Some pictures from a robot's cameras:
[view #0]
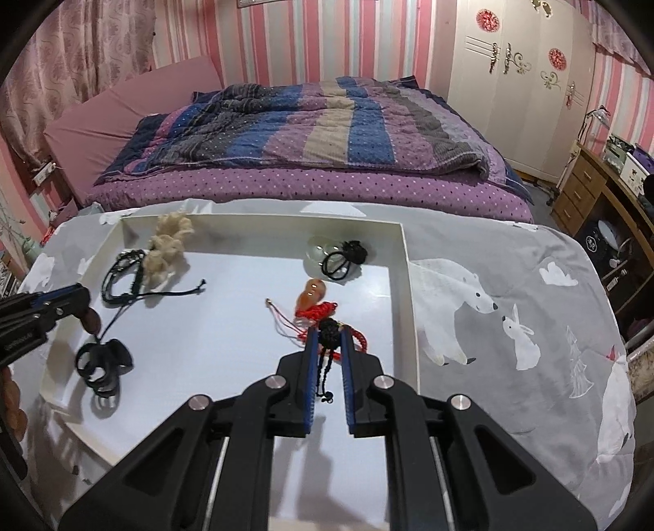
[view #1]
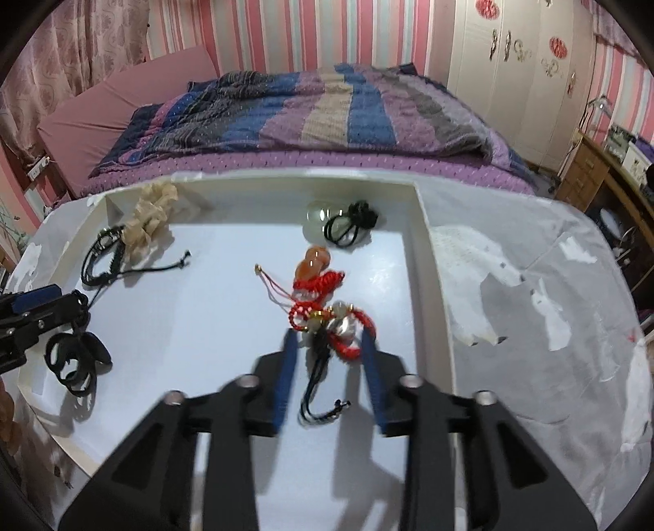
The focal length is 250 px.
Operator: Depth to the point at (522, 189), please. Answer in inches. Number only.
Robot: 26.8
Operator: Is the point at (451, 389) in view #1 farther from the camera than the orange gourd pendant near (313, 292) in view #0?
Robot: no
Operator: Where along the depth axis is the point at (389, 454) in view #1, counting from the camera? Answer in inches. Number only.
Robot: 4.0
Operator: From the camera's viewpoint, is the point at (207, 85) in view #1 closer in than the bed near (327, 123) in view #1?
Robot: no
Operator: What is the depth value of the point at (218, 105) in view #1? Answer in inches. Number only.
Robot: 42.9
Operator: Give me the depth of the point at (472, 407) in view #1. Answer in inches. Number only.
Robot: 2.4
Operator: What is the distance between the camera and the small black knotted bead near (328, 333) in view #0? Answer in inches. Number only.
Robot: 4.9
